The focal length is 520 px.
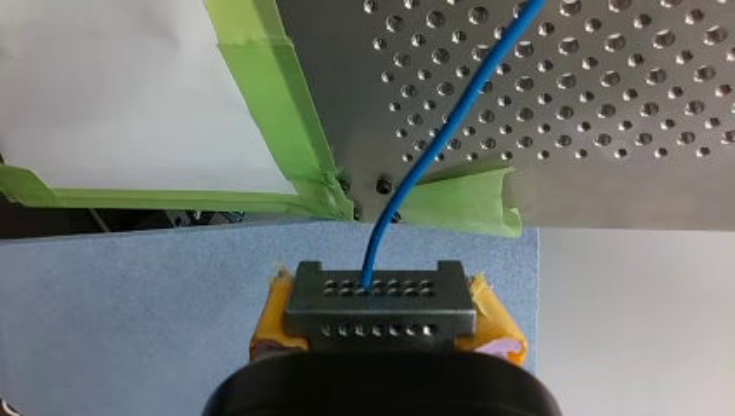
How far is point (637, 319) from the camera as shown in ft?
1.841

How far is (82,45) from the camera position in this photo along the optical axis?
1.057 ft

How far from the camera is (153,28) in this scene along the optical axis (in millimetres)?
296

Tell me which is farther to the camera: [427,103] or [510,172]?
[510,172]

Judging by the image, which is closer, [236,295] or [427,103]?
[427,103]

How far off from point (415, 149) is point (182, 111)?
0.509 feet

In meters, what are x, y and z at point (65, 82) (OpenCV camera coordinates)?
(-0.205, -0.094, 0.353)

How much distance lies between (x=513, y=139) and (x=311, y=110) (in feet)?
0.399

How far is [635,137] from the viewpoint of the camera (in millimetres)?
283

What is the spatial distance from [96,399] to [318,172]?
410 millimetres

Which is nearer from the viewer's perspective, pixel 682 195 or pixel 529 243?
pixel 682 195

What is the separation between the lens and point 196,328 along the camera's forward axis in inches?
19.64

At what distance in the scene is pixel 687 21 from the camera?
229 millimetres

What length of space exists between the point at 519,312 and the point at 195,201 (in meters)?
0.292

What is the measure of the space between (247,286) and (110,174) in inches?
5.72

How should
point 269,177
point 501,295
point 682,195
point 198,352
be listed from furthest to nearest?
point 198,352, point 501,295, point 269,177, point 682,195

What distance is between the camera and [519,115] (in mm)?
291

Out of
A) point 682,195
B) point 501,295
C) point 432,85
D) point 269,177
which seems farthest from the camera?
point 501,295

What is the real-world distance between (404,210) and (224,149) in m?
0.134

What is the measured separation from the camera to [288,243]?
427 millimetres

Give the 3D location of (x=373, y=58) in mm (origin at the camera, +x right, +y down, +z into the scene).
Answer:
(2, -87, 277)

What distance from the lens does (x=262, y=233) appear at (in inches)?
16.63

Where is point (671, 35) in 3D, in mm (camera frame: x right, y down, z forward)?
(136, -84, 236)
